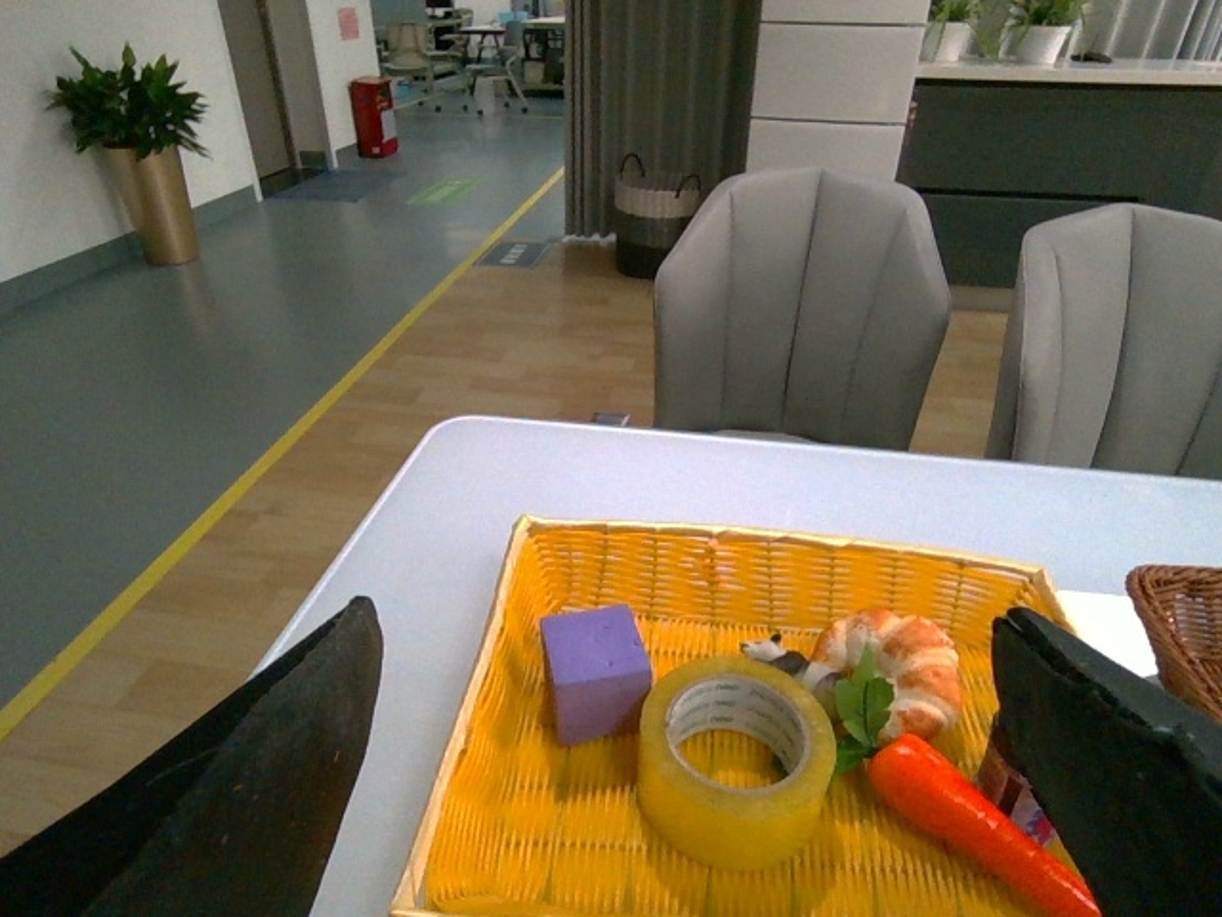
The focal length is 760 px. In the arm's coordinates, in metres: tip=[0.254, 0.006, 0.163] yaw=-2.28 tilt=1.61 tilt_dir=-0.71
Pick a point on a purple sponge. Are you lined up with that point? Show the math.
Purple sponge: pixel (600, 669)
Where the gripper would land if lowered straight down: below the image
Error right in the image ≈ -0.006 m
Error up in the image ≈ 0.259 m
Image right, in the arm's axes = (cos(yaw), sin(yaw)) = (cos(-2.28), sin(-2.28)) = (-0.651, -0.759)
Image up, in the arm's axes = (-sin(yaw), cos(yaw)) = (0.759, -0.651)
Move = error right × image right + error up × image up = -0.006 × (-0.651, -0.759) + 0.259 × (0.759, -0.651) = (0.200, -0.164) m
New position = tip + move = (0.254, 0.006) + (0.200, -0.164) = (0.454, -0.158) m
Length of the move = √(0.200² + (-0.164)²) = 0.259 m
Lined up (within 0.02 m)? 0.259 ≥ 0.02, so no
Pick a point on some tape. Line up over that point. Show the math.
Tape: pixel (728, 826)
Where the gripper would land if lowered straight down: below the image
Error right in the image ≈ 0.060 m
Error up in the image ≈ 0.177 m
Image right, in the arm's axes = (cos(yaw), sin(yaw)) = (cos(-2.28), sin(-2.28)) = (-0.651, -0.759)
Image up, in the arm's axes = (-sin(yaw), cos(yaw)) = (0.759, -0.651)
Move = error right × image right + error up × image up = 0.060 × (-0.651, -0.759) + 0.177 × (0.759, -0.651) = (0.095, -0.161) m
New position = tip + move = (0.254, 0.006) + (0.095, -0.161) = (0.349, -0.155) m
Length of the move = √(0.095² + (-0.161)²) = 0.187 m
Lined up before the move (within 0.02 m)? 0.187 ≥ 0.02, so no
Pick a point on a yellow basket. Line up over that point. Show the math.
Yellow basket: pixel (531, 830)
Where the gripper would land if lowered straight down: below the image
Error right in the image ≈ -0.043 m
Error up in the image ≈ 0.203 m
Image right, in the arm's axes = (cos(yaw), sin(yaw)) = (cos(-2.28), sin(-2.28)) = (-0.651, -0.759)
Image up, in the arm's axes = (-sin(yaw), cos(yaw)) = (0.759, -0.651)
Move = error right × image right + error up × image up = -0.043 × (-0.651, -0.759) + 0.203 × (0.759, -0.651) = (0.182, -0.100) m
New position = tip + move = (0.254, 0.006) + (0.182, -0.100) = (0.436, -0.094) m
Length of the move = √(0.182² + (-0.100)²) = 0.208 m
Lined up before the move (within 0.02 m)? 0.208 ≥ 0.02, so no
